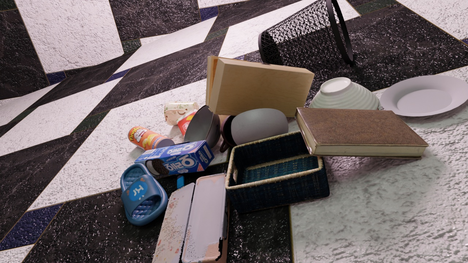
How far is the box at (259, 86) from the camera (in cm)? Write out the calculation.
Opposite edges: (207, 82), (307, 96)
Actual span across the view ≈ 25.7 cm
Apparent span = √((307 - 207)² + (96 - 82)²) = 101 px
Focal length ≈ 340 px
Distance from the camera = focal length · actual span / apparent span = 340 · 25.7 / 101 = 86.5 cm
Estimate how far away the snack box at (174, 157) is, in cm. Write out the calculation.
Opposite edges: (135, 162), (211, 150)
Actual span across the view ≈ 19.7 cm
Apparent span = √((211 - 135)² + (162 - 150)²) = 77 px
Distance from the camera = focal length · actual span / apparent span = 340 · 19.7 / 77 = 87.0 cm
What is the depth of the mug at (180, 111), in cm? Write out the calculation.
Opposite edges: (163, 108), (199, 108)
Actual span across the view ≈ 11.5 cm
Apparent span = 199 - 163 = 36 px
Distance from the camera = focal length · actual span / apparent span = 340 · 11.5 / 36 = 108.6 cm
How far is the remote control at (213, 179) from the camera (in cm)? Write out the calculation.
Opposite edges: (196, 185), (225, 179)
Actual span across the view ≈ 6.7 cm
Apparent span = √((225 - 196)² + (185 - 179)²) = 30 px
Distance from the camera = focal length · actual span / apparent span = 340 · 6.7 / 30 = 75.9 cm
